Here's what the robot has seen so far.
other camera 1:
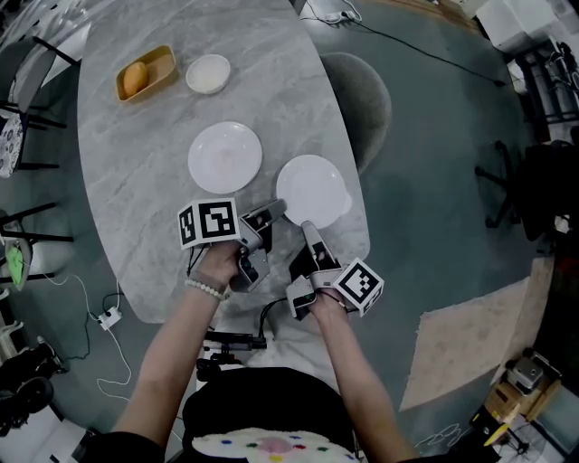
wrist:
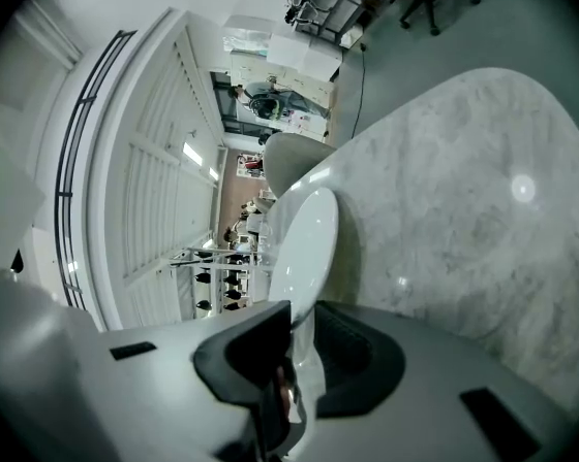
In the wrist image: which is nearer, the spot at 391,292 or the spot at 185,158 spot at 391,292
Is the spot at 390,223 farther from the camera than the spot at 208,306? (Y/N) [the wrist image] N
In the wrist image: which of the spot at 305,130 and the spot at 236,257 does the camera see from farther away spot at 305,130
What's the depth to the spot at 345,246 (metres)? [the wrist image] 0.12
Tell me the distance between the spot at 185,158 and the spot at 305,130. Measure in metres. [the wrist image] 2.98
